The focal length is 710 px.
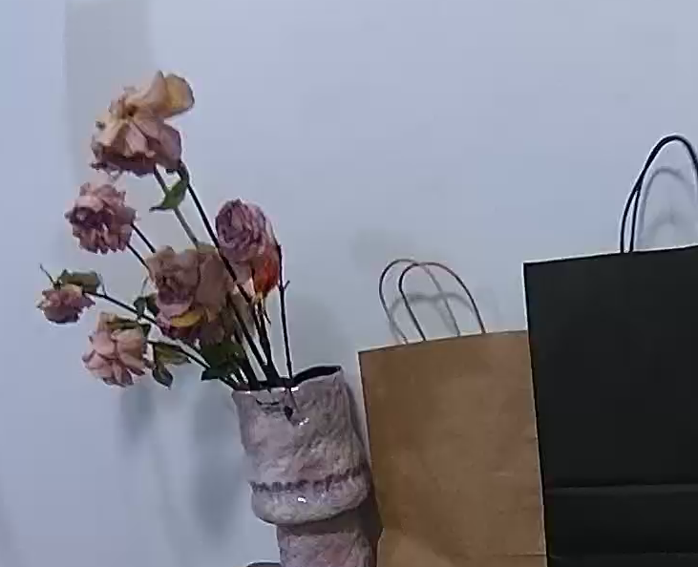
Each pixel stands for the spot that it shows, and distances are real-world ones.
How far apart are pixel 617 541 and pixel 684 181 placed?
347 mm

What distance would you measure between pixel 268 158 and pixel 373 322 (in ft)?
0.80

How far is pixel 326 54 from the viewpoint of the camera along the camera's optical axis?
81.7 centimetres

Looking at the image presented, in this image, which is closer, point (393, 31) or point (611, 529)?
point (611, 529)

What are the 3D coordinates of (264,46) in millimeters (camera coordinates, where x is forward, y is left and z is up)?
(862, 115, 301)

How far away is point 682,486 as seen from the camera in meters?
0.53

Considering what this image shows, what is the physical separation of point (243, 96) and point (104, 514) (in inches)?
27.15

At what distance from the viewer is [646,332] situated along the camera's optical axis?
0.55 meters

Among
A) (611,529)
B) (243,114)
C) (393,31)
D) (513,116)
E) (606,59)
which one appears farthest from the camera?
(243,114)

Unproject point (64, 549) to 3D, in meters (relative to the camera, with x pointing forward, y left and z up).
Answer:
(1.170, 0.542, -0.448)

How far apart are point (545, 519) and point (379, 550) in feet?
0.74

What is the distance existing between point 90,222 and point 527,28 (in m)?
0.47

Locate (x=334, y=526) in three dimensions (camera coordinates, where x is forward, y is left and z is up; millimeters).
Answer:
(742, 20, -261)

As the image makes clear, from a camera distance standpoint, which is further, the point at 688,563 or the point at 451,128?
the point at 451,128

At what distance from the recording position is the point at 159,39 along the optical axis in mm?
954

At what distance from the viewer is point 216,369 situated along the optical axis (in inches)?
30.29

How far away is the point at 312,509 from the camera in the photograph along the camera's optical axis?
0.73 meters

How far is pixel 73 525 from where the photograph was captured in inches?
45.01

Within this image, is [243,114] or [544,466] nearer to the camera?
[544,466]

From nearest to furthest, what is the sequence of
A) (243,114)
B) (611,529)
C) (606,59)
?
(611,529)
(606,59)
(243,114)

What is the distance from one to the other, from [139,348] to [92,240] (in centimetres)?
14.0

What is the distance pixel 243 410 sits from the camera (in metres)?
0.75

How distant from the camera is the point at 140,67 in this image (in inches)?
38.42
